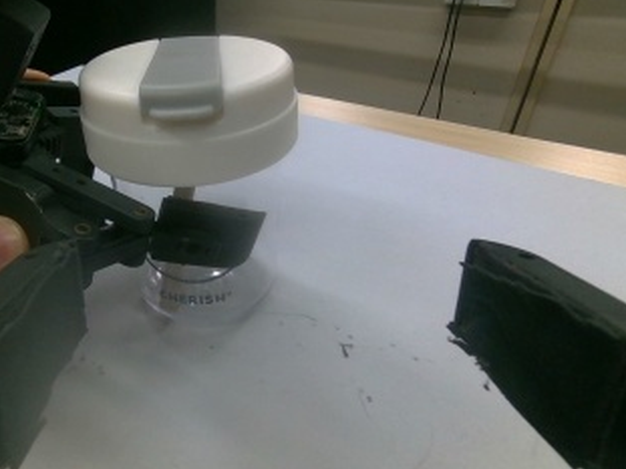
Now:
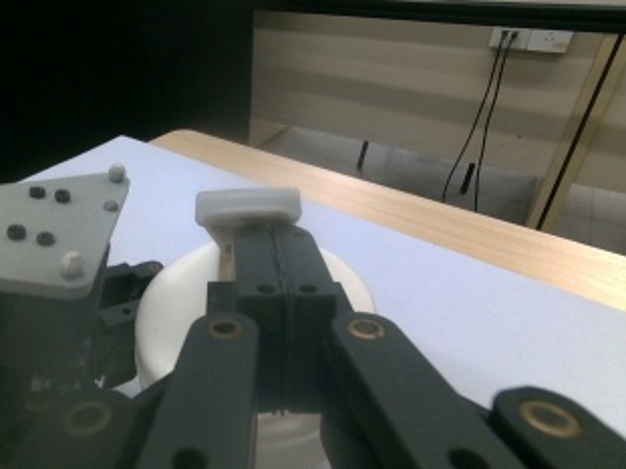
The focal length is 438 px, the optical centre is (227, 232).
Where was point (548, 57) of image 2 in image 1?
[498, 12]
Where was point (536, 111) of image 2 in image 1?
[489, 67]
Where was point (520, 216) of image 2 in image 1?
hidden
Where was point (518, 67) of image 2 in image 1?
[470, 23]
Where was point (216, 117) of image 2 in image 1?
hidden
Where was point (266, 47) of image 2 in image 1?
[230, 10]
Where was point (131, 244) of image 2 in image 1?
hidden
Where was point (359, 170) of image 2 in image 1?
hidden
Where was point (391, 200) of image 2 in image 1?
[341, 109]
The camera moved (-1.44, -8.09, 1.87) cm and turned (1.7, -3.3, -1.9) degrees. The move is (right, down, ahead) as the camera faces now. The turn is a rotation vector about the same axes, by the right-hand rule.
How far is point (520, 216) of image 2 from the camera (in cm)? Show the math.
Same point in image 1: hidden, so can't triangulate
Depth by eye ≈ 154.0 cm
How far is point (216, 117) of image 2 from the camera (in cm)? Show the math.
Same point in image 1: hidden, so can't triangulate
Depth by eye ≈ 133.3 cm
